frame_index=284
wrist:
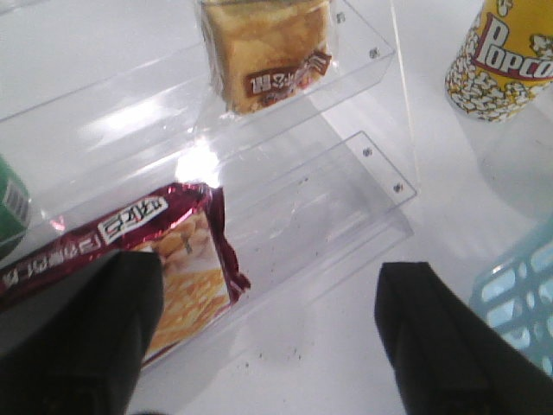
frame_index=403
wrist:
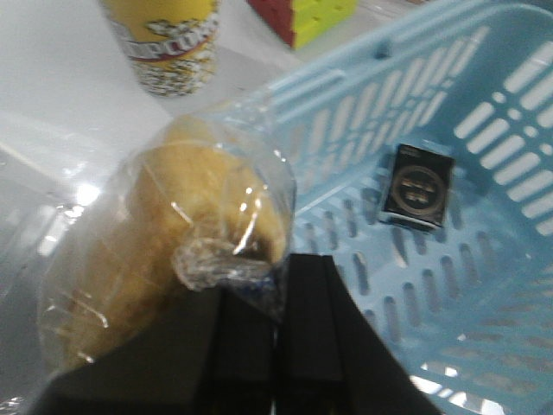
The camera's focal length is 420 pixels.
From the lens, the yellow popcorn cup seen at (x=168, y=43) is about 0.359 meters away.
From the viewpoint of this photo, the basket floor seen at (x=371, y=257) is 0.383 meters away.
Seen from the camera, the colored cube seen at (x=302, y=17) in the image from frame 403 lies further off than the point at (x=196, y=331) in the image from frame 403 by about 0.350 meters.
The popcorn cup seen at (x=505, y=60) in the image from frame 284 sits 0.392 meters from the camera.
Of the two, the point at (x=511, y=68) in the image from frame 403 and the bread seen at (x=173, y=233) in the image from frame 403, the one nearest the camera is the bread seen at (x=173, y=233) in the image from frame 403.
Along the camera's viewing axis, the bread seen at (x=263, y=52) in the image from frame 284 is 0.264 meters out.
